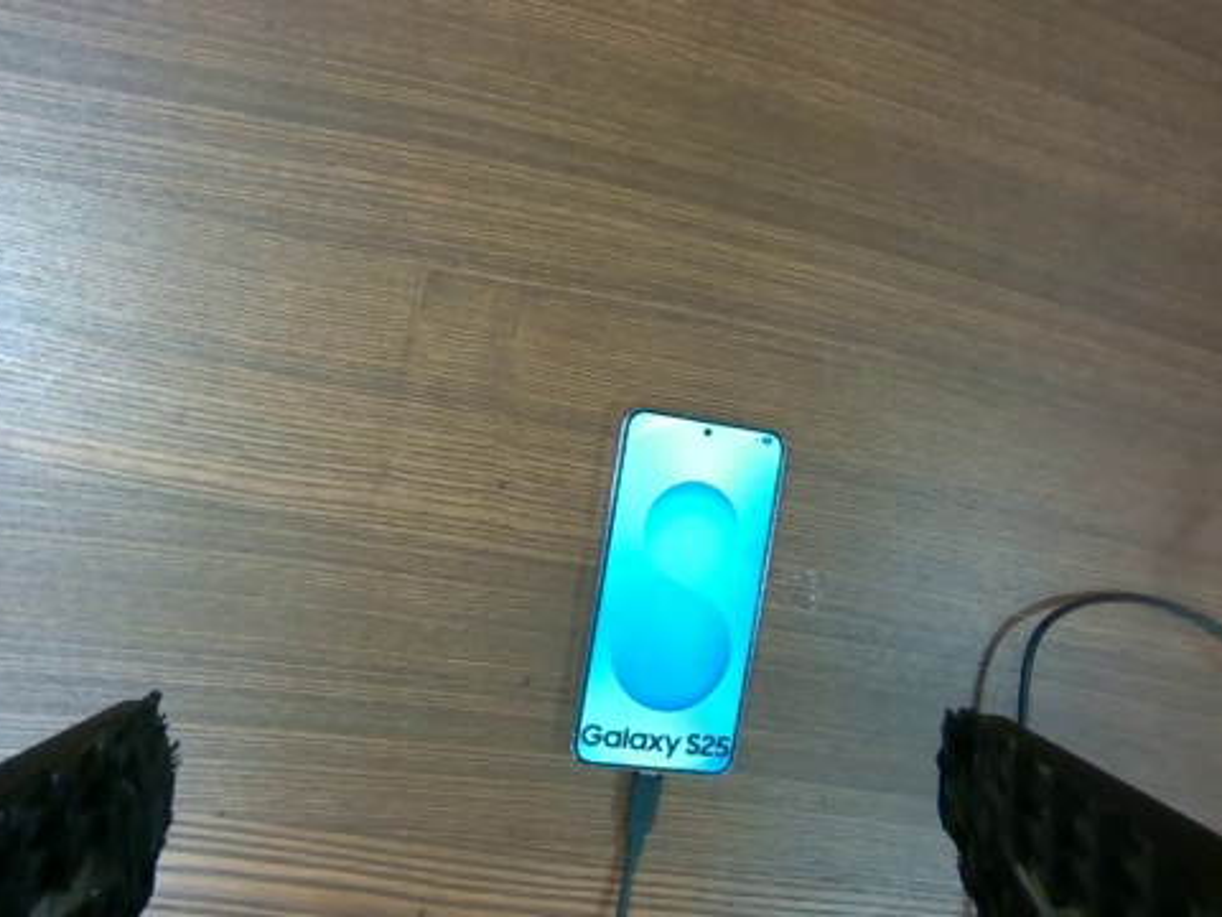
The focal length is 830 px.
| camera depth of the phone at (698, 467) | 13 in. |
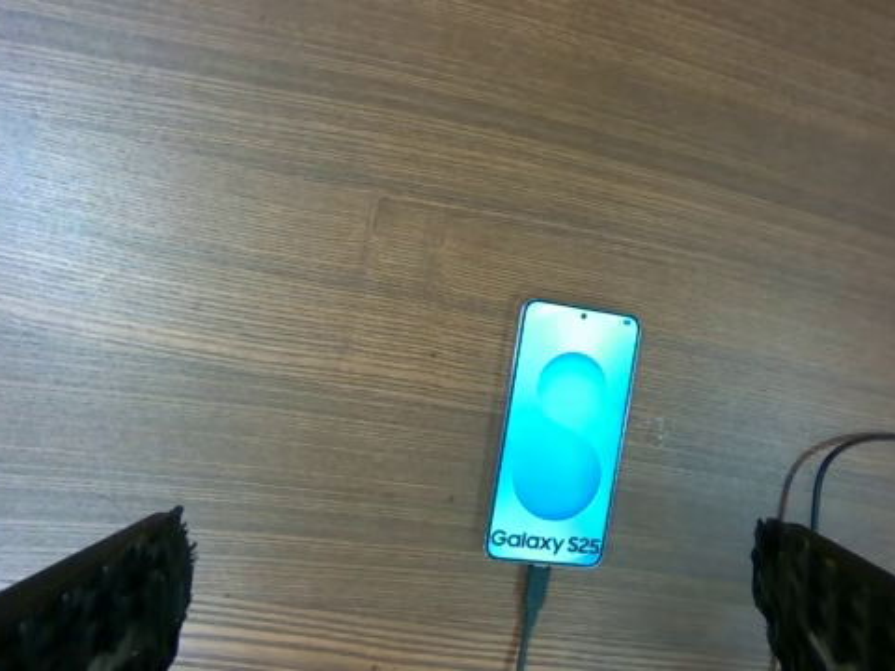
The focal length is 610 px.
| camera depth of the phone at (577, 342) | 13 in. |
